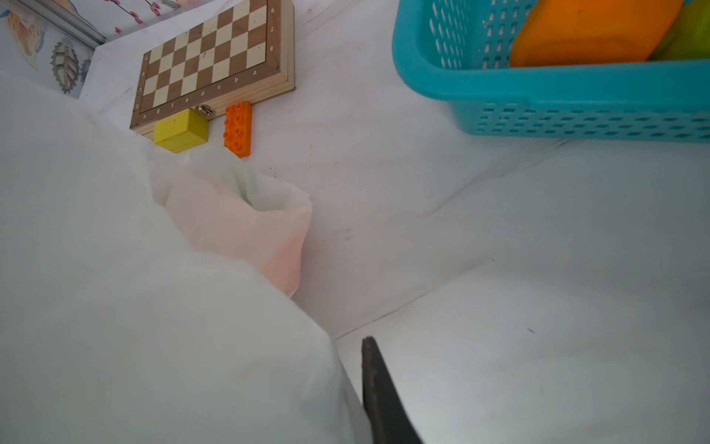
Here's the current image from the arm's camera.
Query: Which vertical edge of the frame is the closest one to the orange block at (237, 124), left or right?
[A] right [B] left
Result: [B]
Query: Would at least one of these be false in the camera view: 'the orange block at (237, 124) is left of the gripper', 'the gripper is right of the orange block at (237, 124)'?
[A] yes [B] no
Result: [B]
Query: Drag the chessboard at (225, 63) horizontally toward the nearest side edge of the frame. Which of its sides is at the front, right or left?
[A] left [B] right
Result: [A]
